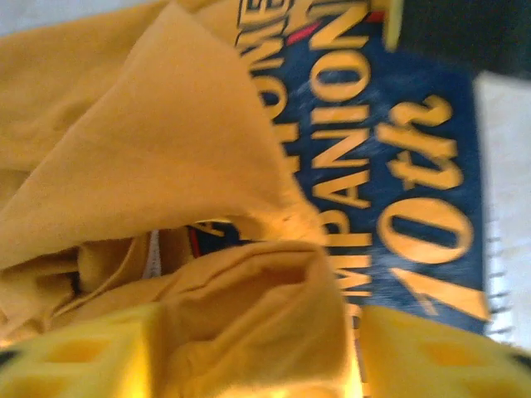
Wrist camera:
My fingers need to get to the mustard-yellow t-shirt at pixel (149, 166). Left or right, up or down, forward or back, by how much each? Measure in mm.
left: 40, then up: 32, then forward: 41
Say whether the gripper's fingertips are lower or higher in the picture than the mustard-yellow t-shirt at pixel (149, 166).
lower
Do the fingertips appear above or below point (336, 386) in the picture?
above
